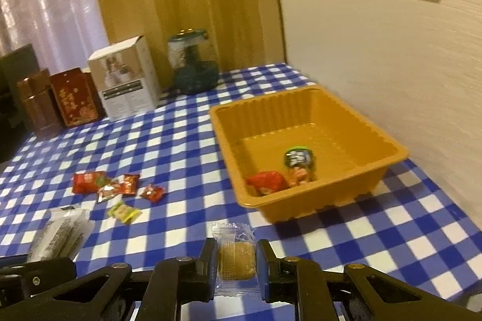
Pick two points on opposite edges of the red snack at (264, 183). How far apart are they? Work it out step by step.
True size ≈ 3.9 cm
Edges: (253, 187), (283, 177)
Size in pixels = √((283 - 253)² + (187 - 177)²) = 32 px
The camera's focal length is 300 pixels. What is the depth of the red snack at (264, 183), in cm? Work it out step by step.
Distance from the camera = focal length · true size / size in pixels = 300 · 3.9 / 32 = 36.6 cm
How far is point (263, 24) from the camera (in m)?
0.797
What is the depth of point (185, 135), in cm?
59.0
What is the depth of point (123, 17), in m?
0.703
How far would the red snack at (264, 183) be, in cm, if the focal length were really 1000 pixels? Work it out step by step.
Distance from the camera = focal length · true size / size in pixels = 1000 · 3.9 / 32 = 121.9 cm
